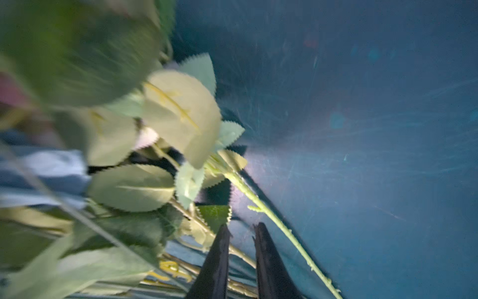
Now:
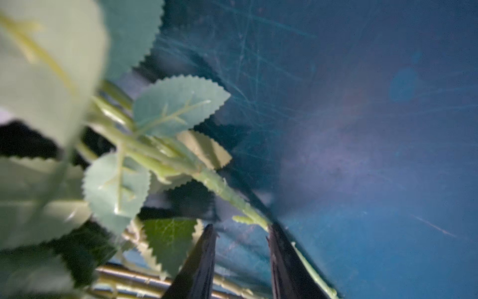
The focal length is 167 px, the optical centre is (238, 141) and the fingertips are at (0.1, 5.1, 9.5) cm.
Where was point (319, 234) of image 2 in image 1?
[307, 222]
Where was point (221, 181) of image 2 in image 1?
[240, 179]
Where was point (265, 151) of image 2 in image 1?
[265, 160]
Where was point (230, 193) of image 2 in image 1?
[246, 188]
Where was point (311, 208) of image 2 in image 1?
[298, 201]
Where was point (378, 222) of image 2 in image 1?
[347, 210]
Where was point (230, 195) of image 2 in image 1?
[246, 189]
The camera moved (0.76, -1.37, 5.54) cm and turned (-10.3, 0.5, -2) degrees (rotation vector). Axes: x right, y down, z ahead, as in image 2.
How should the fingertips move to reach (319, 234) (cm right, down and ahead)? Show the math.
In image 1: (307, 222)
Lens distortion: small
With the camera's turn undone = (307, 222) rotated by (10.3, -0.5, 2) degrees = (299, 189)
Disparity in y = 189 - 234 = -45 px
Pixels from centre = 189 - 141 = 48 px
Depth = (focal length · move down - pixels from centre · move ahead) / disparity = (167 · (-1.37) - 48 · 5.54) / (-45) = (-228.79 - 265.92) / (-45) = -494.71 / (-45) = 11.0 cm
Right of the camera ≈ 5.3 cm
Down from the camera ≈ 5.7 cm
Offset = (right, down, depth) - fingertips = (5.3, 5.7, 11.0) - (0.1, 5.1, 9.5) = (5.2, 0.6, 1.5) cm
Between the fingers? no
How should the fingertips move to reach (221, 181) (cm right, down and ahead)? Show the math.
In image 1: (240, 179)
Lens distortion: small
With the camera's turn undone = (240, 179) rotated by (10.3, -0.5, 2) degrees = (238, 148)
Disparity in y = 148 - 181 = -33 px
Pixels from centre = 148 - 141 = 7 px
Depth = (focal length · move down - pixels from centre · move ahead) / disparity = (167 · (-1.37) - 7 · 5.54) / (-33) = (-228.79 - 38.78) / (-33) = -267.57 / (-33) = 8.1 cm
Right of the camera = (x - centre x) · depth / focal length = (221 - 238) · 8.1 / 167 = -0.8 cm
Down from the camera = (y - centre y) · depth / focal length = (181 - 141) · 8.1 / 167 = 1.9 cm
Offset = (right, down, depth) - fingertips = (-0.8, 1.9, 8.1) - (0.1, 5.1, 9.5) = (-0.9, -3.2, -1.4) cm
Between the fingers? no
